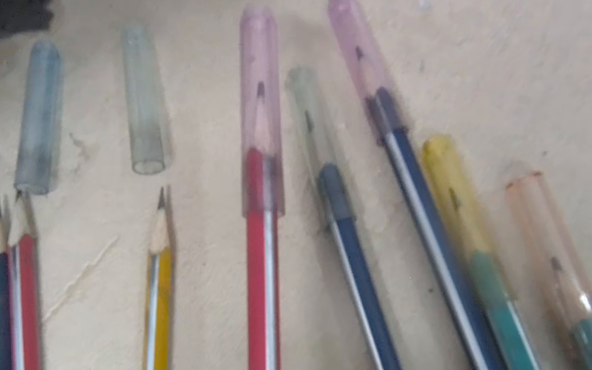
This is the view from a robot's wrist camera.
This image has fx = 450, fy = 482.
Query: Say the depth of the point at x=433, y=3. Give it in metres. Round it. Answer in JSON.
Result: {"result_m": 0.16}
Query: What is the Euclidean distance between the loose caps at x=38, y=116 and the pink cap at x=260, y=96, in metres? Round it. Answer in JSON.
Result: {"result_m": 0.07}
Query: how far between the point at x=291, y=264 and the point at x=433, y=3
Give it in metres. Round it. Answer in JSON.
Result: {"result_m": 0.09}
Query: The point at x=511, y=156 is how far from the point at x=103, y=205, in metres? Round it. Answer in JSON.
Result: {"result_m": 0.13}
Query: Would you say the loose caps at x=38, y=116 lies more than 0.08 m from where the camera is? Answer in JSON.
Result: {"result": true}
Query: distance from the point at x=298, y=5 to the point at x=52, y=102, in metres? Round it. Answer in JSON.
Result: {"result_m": 0.09}
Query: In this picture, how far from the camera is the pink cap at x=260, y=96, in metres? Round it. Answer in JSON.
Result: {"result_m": 0.15}
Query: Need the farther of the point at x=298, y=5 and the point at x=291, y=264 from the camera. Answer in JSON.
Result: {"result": "point at x=298, y=5"}
